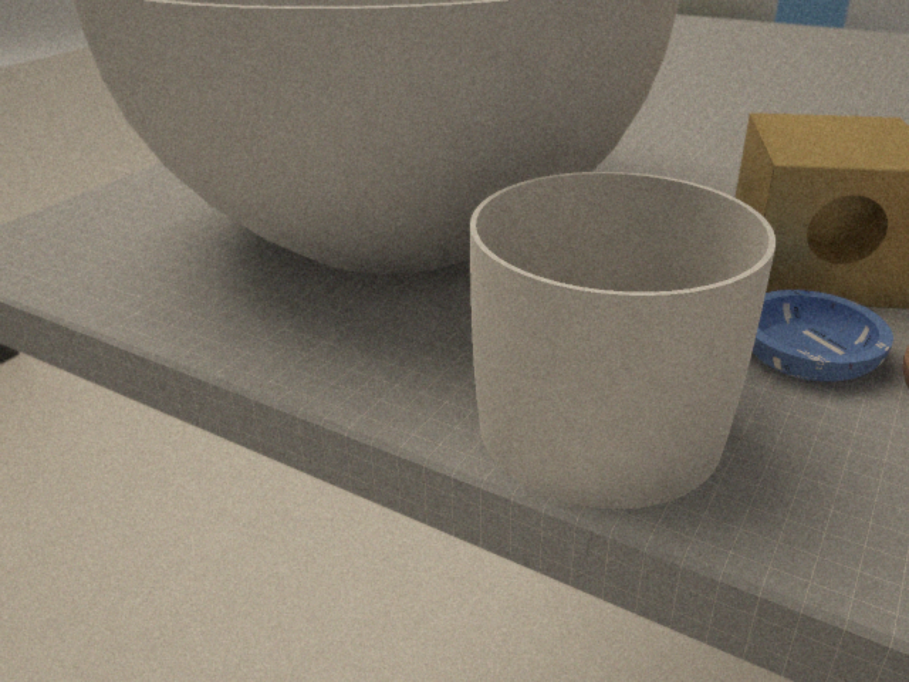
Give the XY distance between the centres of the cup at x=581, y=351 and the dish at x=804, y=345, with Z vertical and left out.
97 mm
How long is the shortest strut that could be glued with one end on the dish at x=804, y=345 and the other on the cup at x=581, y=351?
29 mm
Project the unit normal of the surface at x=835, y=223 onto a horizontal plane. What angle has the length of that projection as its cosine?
0°
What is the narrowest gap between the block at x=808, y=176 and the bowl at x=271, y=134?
50 mm
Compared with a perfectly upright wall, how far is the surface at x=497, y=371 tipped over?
2°
